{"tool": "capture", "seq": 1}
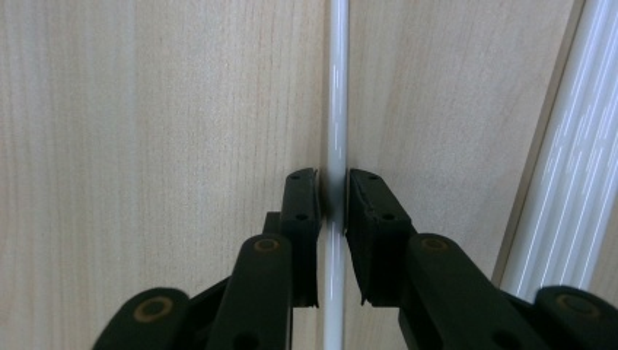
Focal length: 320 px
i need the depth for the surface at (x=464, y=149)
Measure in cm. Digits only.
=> 10.7
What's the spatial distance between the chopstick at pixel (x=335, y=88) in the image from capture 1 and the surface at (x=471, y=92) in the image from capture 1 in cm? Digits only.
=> 4.4
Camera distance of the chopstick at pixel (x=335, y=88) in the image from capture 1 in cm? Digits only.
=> 10.2
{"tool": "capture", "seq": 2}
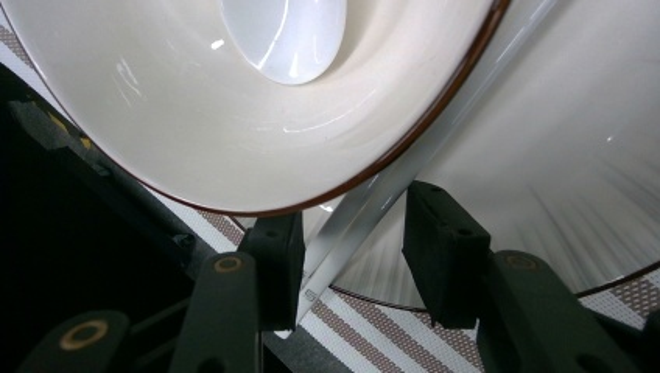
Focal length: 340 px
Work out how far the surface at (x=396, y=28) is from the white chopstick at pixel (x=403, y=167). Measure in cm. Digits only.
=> 4.1
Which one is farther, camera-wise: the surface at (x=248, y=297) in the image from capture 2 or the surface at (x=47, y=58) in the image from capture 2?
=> surface at (x=47, y=58) in the image from capture 2
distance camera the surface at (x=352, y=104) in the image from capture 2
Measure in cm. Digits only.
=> 10.4
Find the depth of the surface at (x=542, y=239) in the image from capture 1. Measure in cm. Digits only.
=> 11.3
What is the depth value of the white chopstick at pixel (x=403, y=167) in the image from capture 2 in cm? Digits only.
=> 10.7
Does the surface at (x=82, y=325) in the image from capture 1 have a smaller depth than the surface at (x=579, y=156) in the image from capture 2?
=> no
